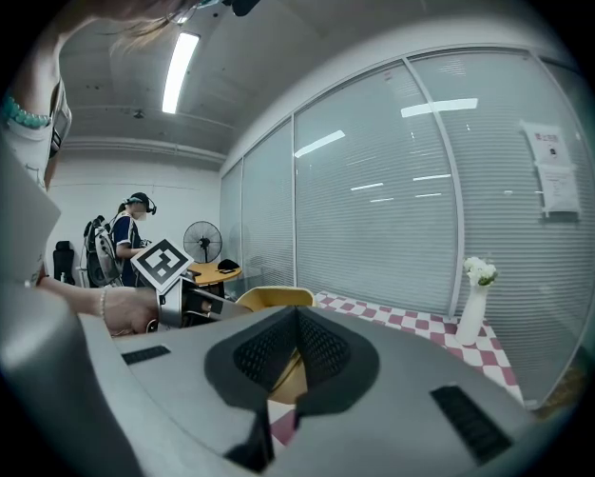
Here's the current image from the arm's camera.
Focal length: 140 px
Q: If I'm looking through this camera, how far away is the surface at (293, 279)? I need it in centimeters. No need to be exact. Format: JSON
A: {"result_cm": 123}
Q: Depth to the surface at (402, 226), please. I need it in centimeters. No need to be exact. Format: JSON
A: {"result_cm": 65}
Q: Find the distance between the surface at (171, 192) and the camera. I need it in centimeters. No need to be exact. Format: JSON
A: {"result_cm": 215}
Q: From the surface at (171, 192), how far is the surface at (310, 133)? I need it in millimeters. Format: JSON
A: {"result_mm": 2730}
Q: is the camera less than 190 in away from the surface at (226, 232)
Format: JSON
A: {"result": true}
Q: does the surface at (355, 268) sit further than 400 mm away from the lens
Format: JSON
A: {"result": true}
